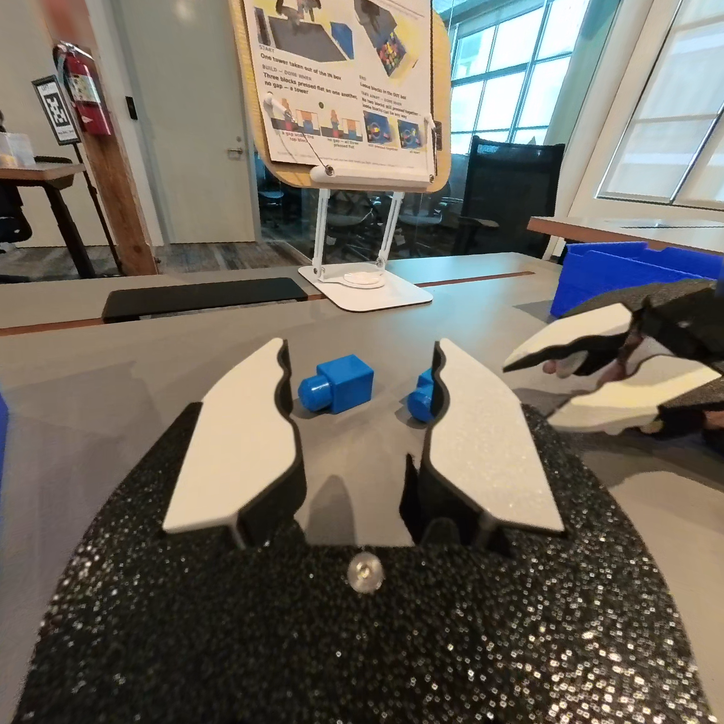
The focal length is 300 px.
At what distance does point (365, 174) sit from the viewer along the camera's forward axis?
0.406m

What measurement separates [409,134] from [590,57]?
445.5 cm

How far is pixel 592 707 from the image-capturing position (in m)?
0.038

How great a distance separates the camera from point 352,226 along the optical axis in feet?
9.797

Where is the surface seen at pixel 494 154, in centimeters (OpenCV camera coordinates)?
(59.7, -93.5, 136.8)

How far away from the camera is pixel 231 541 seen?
2.45 inches

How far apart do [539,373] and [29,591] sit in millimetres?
400

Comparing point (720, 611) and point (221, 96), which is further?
point (221, 96)

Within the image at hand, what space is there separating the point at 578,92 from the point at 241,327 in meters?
4.745

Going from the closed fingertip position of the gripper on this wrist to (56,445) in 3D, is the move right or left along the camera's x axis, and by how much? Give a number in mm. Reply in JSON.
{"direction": "left", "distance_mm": 204}

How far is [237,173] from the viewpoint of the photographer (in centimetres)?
322.0

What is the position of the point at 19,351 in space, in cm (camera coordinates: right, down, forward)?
(-32.6, -1.0, 28.9)

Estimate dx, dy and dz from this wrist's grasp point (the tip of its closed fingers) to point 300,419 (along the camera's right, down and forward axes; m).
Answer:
(-0.049, 0.055, 0.097)

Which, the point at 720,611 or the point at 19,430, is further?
the point at 19,430

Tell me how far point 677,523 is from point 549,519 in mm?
216

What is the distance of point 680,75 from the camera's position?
2.832 m

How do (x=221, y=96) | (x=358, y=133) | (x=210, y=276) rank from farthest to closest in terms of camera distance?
(x=221, y=96) > (x=210, y=276) > (x=358, y=133)

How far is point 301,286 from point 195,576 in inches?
19.08

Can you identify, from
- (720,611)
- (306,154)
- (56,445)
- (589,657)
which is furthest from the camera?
(306,154)

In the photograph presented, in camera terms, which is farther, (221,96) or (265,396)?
(221,96)

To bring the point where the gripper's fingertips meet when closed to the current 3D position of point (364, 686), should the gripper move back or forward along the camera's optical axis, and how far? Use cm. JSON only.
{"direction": "back", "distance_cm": 10.5}

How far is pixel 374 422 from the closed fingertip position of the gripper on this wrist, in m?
0.117

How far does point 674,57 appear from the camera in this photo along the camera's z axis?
2.839 meters

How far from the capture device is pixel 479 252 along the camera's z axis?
4.807 feet

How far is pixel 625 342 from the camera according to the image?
215mm

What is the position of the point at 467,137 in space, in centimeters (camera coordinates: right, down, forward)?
(166.9, -355.0, 481.1)

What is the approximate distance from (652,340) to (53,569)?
0.386 metres
